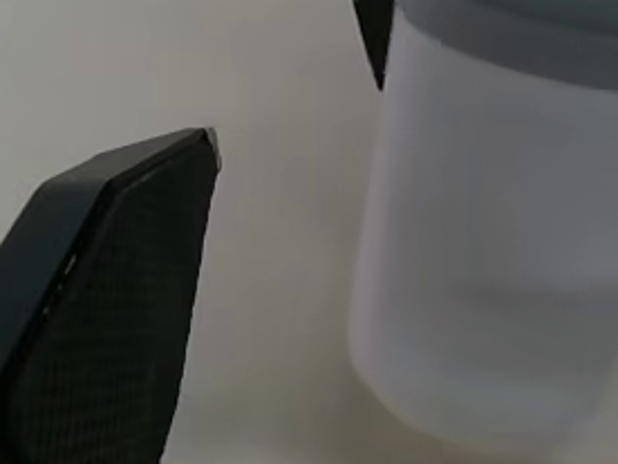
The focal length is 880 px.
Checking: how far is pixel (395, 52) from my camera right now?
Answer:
It's roughly 11.3 cm from the lens.
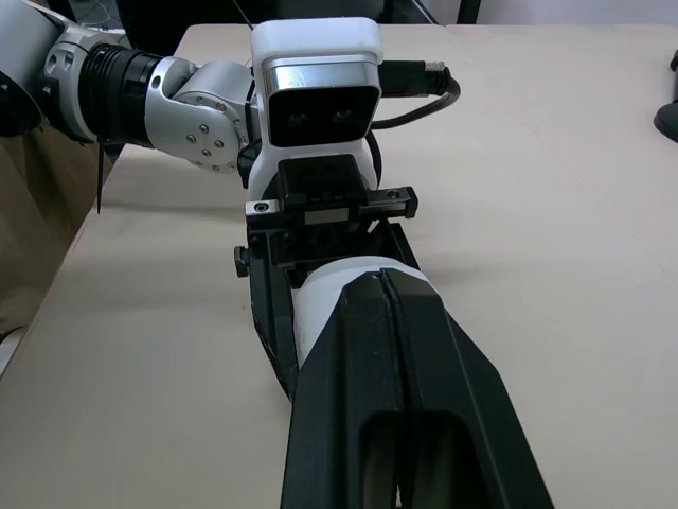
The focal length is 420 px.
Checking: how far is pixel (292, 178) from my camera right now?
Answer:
It's roughly 17.4 cm from the lens.
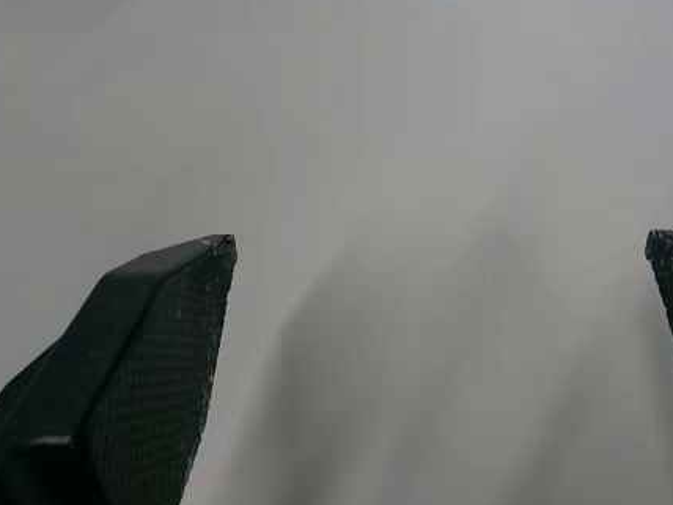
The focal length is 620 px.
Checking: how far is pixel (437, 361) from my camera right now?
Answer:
It's roughly 12.8 cm from the lens.
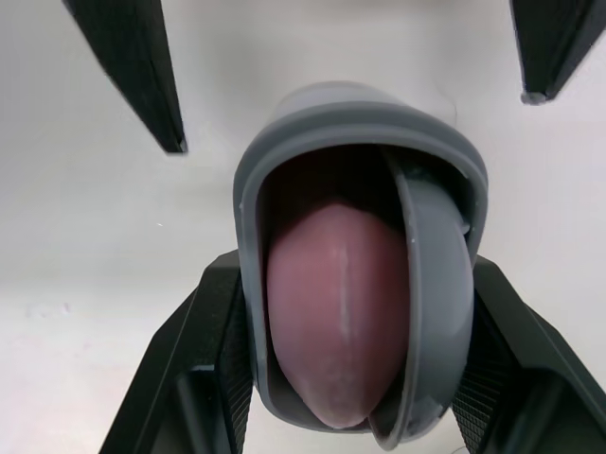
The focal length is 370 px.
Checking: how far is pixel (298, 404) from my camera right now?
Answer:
It's roughly 7.0 cm from the lens.
